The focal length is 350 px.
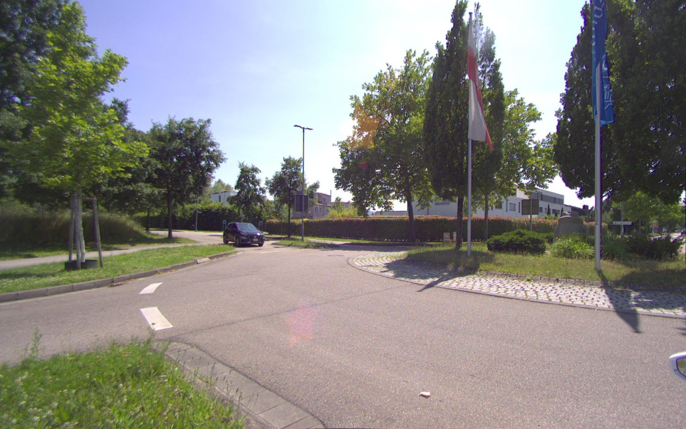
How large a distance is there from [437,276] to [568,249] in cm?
537

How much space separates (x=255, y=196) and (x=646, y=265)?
38.6 m

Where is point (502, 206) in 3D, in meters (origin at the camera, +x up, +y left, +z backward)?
(1.68, -24.93, -55.75)

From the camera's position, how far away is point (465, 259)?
33.6ft

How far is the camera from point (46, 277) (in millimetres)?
8019

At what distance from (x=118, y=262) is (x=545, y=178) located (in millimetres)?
30139

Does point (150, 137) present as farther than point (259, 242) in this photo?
Yes

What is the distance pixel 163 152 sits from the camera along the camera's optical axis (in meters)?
25.9

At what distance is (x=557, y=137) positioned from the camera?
16.5 metres

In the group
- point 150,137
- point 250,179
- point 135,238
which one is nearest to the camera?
point 135,238

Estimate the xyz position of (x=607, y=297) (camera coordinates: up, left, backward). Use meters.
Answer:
(-1.39, -4.72, -6.34)

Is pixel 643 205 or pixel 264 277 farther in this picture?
pixel 643 205

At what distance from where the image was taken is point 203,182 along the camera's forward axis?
29.3m

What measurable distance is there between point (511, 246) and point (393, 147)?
13468mm

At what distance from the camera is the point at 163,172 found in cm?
2661

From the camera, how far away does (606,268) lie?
8680mm

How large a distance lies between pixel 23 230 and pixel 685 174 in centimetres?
2787

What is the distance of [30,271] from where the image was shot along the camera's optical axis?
945cm

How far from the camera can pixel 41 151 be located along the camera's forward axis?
9593 millimetres

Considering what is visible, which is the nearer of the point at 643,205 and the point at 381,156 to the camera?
the point at 381,156

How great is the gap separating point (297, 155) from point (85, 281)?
28722mm

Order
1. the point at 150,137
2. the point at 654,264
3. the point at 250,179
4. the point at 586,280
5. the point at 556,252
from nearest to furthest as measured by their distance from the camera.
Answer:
1. the point at 586,280
2. the point at 654,264
3. the point at 556,252
4. the point at 150,137
5. the point at 250,179

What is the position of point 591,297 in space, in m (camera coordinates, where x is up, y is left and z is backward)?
(-1.40, -4.45, -6.37)
